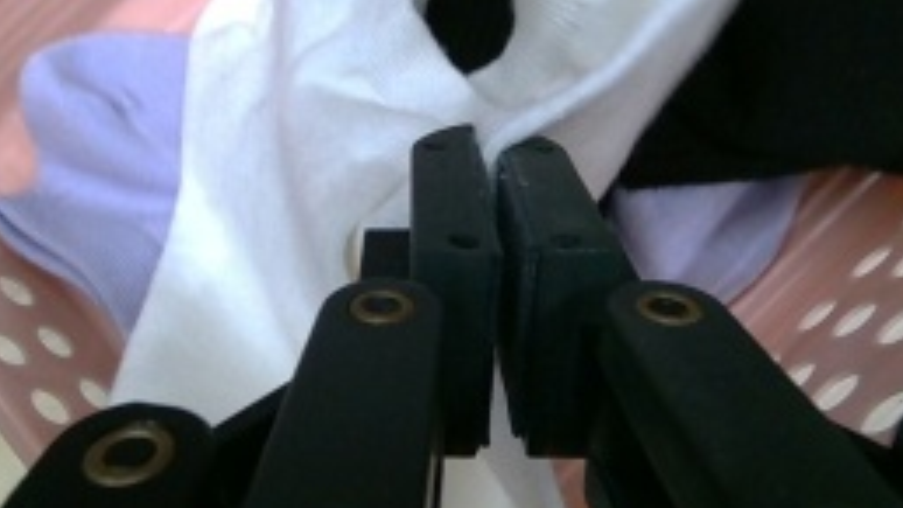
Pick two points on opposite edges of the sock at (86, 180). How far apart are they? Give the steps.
Actual size ≈ 6.1 cm
Opposite edges: (62, 274), (126, 34)
Size in pixels = √((126 - 62)² + (274 - 34)²) = 248 px
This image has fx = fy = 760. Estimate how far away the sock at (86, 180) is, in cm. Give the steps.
Depth = focal length × actual size / size in pixels = 760 × 6.1 / 248 = 18.7 cm
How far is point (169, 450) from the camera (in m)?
0.06
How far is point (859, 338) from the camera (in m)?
0.13
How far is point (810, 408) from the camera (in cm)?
6.2
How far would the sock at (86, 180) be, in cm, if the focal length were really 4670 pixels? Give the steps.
Depth = focal length × actual size / size in pixels = 4670 × 6.1 / 248 = 114.9 cm
